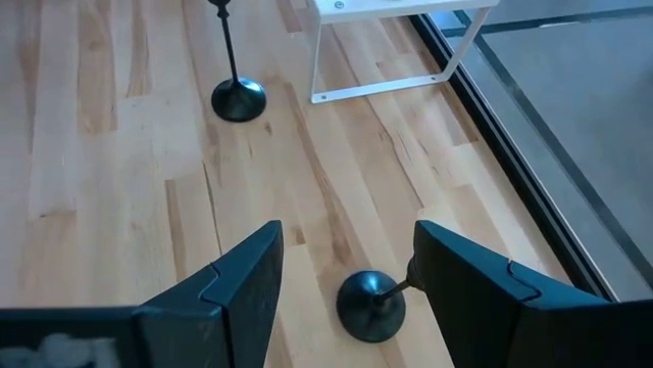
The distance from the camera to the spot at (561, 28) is 203.5 cm.
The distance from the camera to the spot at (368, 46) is 50.5 cm.
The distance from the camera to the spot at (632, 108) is 176.3 cm.
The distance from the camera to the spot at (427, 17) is 52.8 cm.
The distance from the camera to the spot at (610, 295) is 34.8 cm.
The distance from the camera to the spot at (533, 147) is 156.3 cm.
